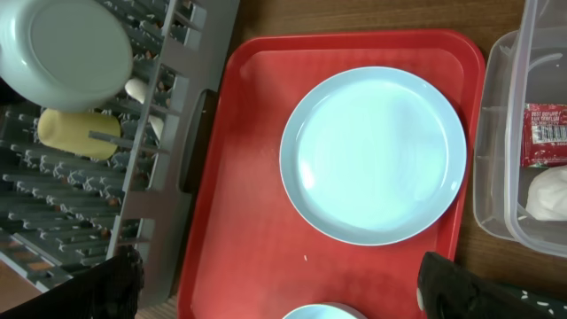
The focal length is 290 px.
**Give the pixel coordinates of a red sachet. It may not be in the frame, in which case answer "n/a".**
[548, 133]

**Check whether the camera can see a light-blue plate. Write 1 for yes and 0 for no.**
1

